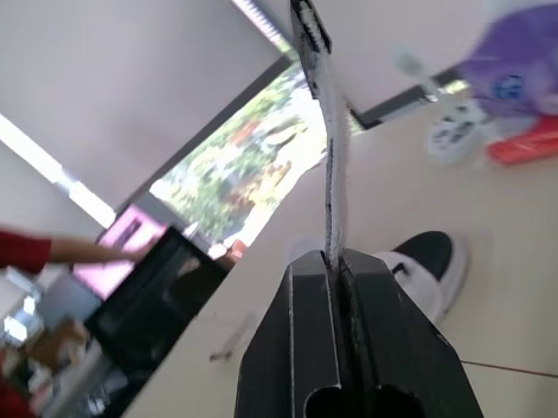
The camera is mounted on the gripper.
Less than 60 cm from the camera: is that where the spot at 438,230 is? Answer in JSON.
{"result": true}
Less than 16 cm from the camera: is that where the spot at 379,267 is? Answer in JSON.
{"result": true}
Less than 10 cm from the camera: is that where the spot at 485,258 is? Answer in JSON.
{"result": false}
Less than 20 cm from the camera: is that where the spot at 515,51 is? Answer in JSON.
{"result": false}
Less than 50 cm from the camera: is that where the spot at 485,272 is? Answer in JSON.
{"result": true}
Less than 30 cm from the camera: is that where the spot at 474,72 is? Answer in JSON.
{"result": false}
